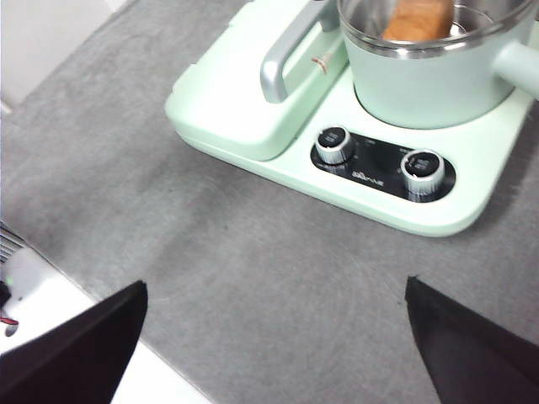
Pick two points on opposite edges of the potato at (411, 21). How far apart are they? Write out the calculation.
Real size ≈ 5.4 cm
Edges: (389, 21), (451, 21)
Size in pixels = 451 - 389 = 62 px
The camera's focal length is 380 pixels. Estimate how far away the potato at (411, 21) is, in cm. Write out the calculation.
Depth = focal length × real size / size in pixels = 380 × 5.4 / 62 = 33.1 cm
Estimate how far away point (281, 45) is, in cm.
36.6
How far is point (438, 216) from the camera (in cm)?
30.2
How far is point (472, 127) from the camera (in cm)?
33.4
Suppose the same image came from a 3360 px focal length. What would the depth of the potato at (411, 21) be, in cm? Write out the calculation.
Depth = focal length × real size / size in pixels = 3360 × 5.4 / 62 = 292.6 cm
